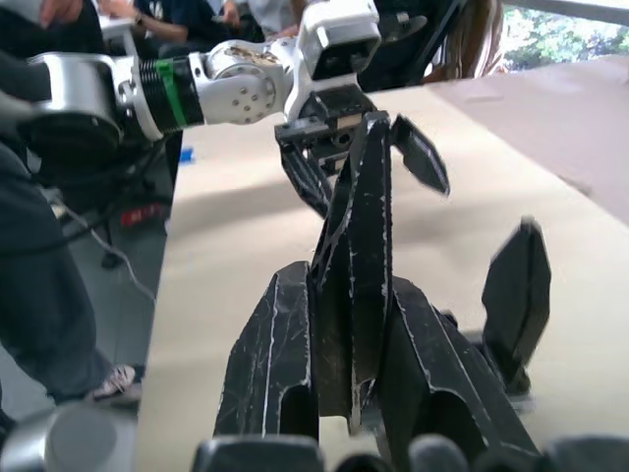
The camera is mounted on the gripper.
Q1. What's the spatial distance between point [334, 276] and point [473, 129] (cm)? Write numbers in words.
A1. forty-nine centimetres

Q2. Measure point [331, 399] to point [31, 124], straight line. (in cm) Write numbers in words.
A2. thirty centimetres

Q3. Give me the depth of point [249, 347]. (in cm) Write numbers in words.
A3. six centimetres

